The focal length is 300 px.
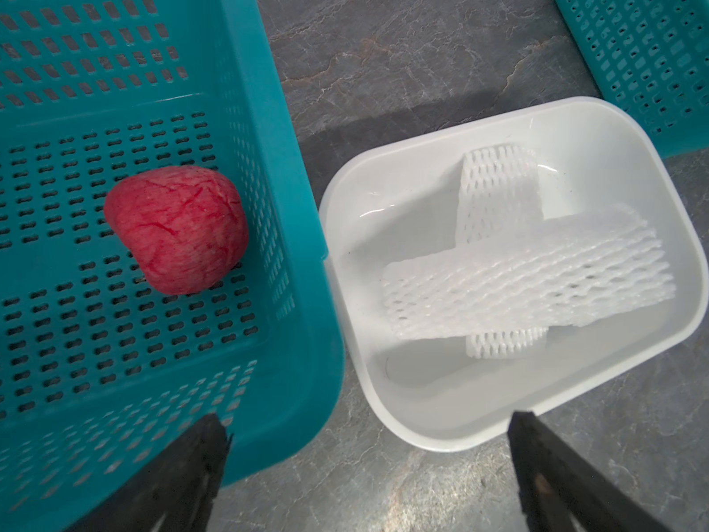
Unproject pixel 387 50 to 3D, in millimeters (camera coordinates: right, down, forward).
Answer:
(30, -183, 269)

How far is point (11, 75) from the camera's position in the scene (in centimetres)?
19.0

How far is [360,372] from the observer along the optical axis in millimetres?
155

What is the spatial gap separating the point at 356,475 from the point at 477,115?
0.963ft

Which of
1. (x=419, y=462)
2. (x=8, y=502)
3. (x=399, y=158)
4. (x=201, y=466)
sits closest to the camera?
(x=201, y=466)

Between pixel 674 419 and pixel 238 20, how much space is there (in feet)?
1.324

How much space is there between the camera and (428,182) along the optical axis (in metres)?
0.233

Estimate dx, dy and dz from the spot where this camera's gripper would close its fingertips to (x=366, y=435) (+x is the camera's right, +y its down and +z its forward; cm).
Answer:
(0.7, 6.3, 11.6)

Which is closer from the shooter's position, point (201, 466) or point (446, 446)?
point (201, 466)

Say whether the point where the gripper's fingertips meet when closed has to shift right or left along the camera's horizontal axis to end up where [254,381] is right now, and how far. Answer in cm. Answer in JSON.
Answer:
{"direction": "left", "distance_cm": 5.4}

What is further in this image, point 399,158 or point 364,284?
point 364,284

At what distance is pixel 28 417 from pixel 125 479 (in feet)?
0.480

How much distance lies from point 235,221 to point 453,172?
161 mm

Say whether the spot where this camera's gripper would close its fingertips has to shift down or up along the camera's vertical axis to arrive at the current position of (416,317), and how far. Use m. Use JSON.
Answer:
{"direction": "up", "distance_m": 0.020}

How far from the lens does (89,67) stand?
0.200 metres

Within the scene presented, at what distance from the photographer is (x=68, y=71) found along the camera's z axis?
0.196 meters

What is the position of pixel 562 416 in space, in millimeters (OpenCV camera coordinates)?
(162, 110, 232)

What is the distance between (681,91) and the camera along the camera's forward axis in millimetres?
219

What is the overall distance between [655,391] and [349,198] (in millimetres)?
296

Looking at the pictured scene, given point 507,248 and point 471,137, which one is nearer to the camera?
point 507,248

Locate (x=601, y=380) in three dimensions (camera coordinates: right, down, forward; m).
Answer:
(0.142, 0.062, 0.169)

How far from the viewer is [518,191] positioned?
21.0cm

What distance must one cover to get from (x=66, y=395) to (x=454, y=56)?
0.389m

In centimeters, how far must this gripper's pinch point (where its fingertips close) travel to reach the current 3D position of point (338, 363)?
2.6

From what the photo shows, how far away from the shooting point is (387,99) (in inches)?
10.24

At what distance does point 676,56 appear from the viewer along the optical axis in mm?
215

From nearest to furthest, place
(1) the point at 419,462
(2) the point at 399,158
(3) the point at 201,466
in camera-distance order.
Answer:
(3) the point at 201,466
(2) the point at 399,158
(1) the point at 419,462
